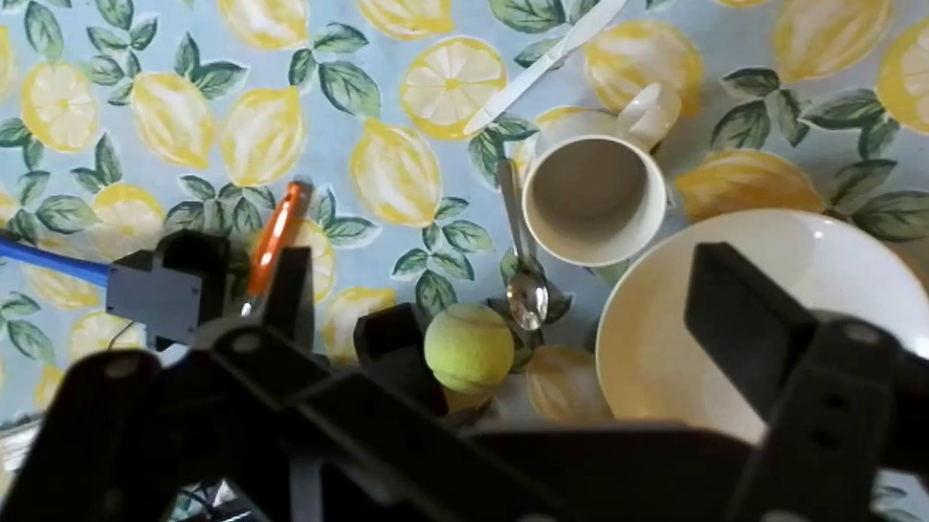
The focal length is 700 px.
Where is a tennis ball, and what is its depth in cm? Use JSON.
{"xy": [468, 348], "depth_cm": 49.8}
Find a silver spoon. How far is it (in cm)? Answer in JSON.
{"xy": [528, 295], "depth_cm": 52.3}
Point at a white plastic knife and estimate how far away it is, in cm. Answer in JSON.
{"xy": [553, 56], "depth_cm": 49.2}
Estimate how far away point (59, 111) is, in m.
0.597
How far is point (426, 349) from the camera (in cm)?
52.3
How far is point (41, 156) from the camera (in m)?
0.613
